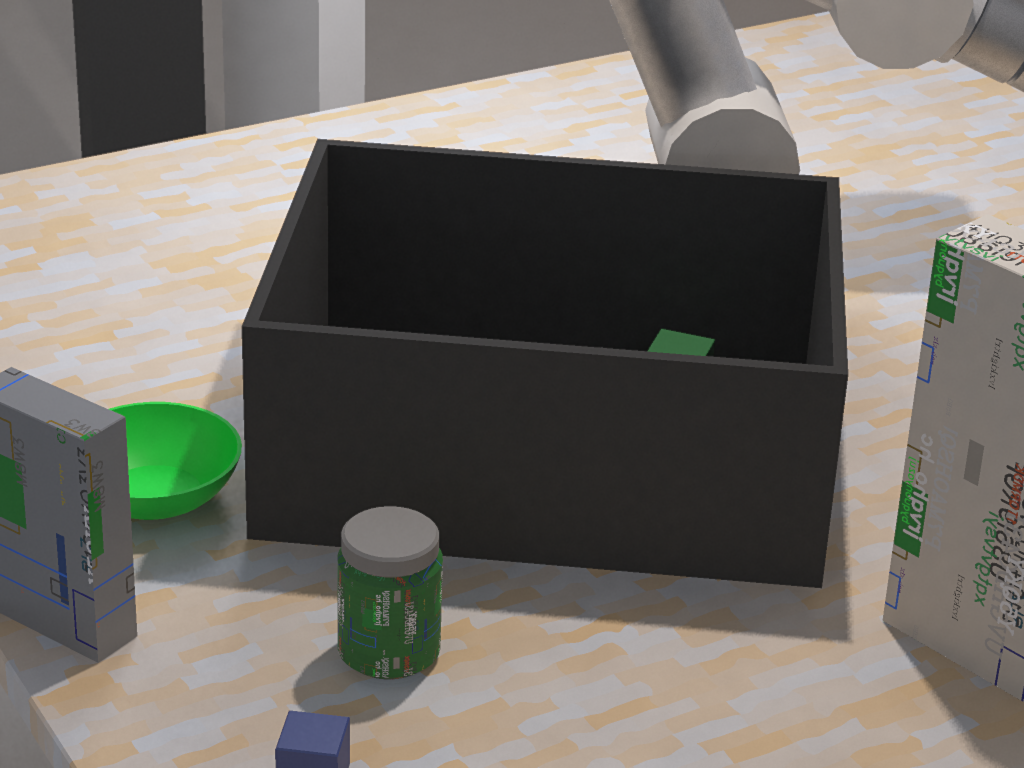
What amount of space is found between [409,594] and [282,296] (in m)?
0.281

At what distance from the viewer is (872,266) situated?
2060mm

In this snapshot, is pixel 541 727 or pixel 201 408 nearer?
pixel 541 727

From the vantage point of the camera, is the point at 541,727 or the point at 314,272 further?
the point at 314,272

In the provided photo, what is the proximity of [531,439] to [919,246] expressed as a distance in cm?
61.9

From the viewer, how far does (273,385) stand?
160.4cm

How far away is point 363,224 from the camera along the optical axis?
186.4 cm

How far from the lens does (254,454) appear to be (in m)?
1.634

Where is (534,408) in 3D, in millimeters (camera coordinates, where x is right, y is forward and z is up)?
(15, 1593, -16)

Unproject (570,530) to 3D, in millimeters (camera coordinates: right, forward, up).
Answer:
(40, 1640, -100)

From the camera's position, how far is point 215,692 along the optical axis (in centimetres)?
152.1

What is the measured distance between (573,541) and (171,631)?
0.280 meters

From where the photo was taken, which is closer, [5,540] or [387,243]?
[5,540]

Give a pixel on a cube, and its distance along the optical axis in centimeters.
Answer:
[313,741], 142.3 centimeters

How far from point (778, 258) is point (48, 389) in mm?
609

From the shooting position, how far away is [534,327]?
6.219ft

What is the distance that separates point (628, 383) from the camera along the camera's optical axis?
1577mm

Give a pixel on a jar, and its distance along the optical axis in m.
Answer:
(389, 593), 1.497 m

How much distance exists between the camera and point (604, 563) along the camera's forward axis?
1.651 metres
